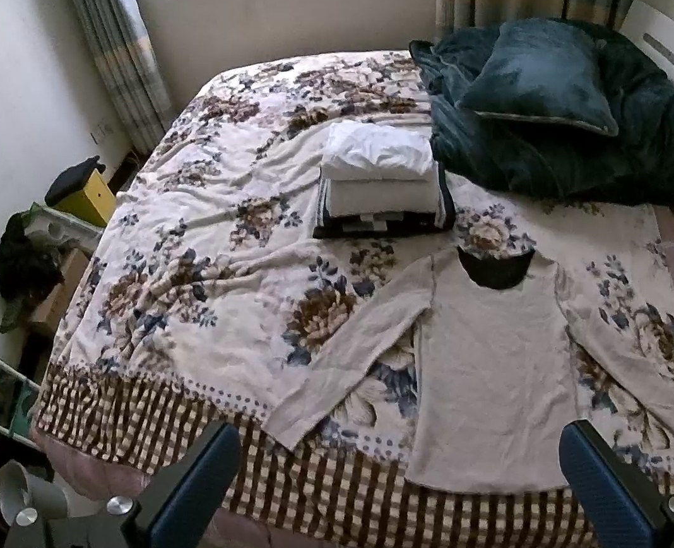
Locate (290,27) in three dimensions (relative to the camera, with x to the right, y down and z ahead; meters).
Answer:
(-0.282, -1.244, 1.658)

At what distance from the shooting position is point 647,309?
0.60 meters

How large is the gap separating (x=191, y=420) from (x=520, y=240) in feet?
2.48

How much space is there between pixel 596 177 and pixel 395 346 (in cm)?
60.5

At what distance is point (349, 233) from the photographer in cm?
81.0

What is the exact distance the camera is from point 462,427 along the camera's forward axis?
0.57 meters

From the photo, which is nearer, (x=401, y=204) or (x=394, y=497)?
(x=394, y=497)

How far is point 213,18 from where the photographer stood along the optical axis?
5.372 ft

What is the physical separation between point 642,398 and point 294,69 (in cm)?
156.8

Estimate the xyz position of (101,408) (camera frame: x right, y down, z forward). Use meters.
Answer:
(-0.508, 0.264, 0.667)

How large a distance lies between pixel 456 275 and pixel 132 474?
29.82 inches

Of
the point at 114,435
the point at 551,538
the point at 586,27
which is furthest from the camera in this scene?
the point at 586,27

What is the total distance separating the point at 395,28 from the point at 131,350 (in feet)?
5.67

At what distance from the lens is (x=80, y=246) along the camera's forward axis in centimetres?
132.8

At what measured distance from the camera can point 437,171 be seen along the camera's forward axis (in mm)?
747

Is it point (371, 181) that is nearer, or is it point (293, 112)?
point (371, 181)

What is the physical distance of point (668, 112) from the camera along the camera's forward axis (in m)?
0.60

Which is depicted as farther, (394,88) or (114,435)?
(394,88)

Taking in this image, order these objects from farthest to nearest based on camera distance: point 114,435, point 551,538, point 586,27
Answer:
point 586,27 > point 114,435 > point 551,538

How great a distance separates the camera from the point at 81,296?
2.805ft

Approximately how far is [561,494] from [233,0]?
2.25m

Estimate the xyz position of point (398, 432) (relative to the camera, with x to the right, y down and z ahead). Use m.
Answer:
(0.095, 0.257, 0.585)

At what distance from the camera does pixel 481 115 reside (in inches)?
30.44
